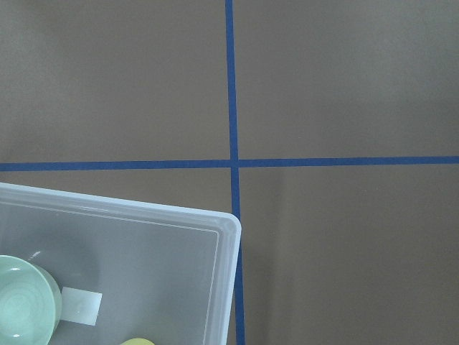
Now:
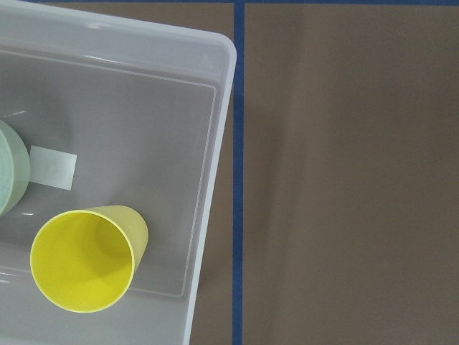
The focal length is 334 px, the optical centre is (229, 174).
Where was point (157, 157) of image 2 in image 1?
[171, 292]
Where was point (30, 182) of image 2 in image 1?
[60, 320]
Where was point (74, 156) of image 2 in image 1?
[100, 294]
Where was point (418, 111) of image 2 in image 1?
[377, 244]
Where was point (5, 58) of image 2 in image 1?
[47, 214]
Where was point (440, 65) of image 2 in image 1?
[389, 208]
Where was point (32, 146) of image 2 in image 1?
[64, 288]
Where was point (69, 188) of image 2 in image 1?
[93, 324]
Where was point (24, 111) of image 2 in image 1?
[59, 258]
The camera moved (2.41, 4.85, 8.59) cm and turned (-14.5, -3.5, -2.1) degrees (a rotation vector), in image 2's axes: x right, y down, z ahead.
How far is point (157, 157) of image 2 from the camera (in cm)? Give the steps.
In image 1: (171, 292)
Lens distortion: small
Without the rotation = (171, 292) rotated by (14.5, 3.5, 2.1) degrees = (192, 201)
Disparity in y = 201 − 157 = 44 px
Pixels from centre = 201 − 174 = 27 px
Depth = (focal length × move down − pixels from centre × move ahead) / disparity = (334 × 4.85 − 27 × 8.59) / 44 = (1619.9 − 231.93) / 44 = 1387.97 / 44 = 31.5 cm
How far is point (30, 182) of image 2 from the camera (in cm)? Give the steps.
In image 1: (60, 320)
Lens distortion: small
Without the rotation = (60, 320) rotated by (14.5, 3.5, 2.1) degrees = (92, 220)
Disparity in x = 92 − 30 = 62 px
Pixels from centre = 92 − 229 = -137 px
Depth = (focal length × move right − pixels from centre × move ahead) / disparity = (334 × 2.41 − (-137) × 8.59) / 62 = (804.94 − (-1176.83)) / 62 = 1981.77 / 62 = 32.0 cm
